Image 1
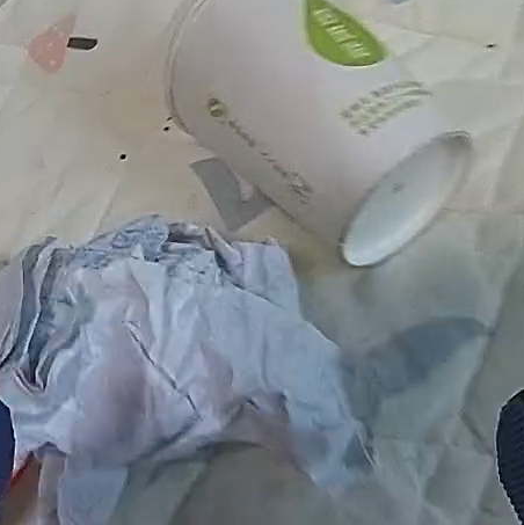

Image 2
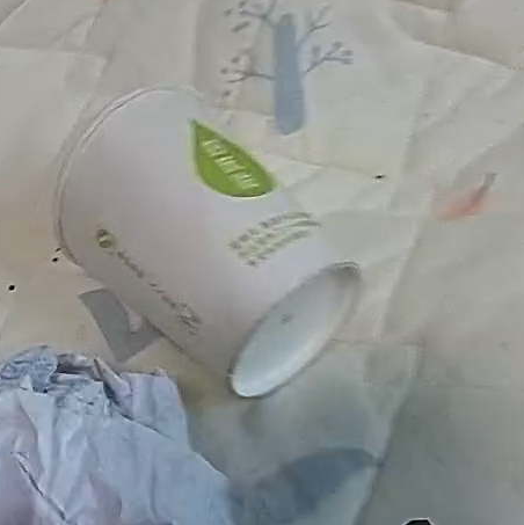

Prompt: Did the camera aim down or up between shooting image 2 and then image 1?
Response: down

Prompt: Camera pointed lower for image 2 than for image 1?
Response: no

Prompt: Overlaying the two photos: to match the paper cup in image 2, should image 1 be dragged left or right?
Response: left

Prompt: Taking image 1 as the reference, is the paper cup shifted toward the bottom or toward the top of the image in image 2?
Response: toward the bottom

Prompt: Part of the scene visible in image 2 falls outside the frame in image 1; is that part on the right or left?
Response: right

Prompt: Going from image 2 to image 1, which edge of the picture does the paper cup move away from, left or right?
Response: left

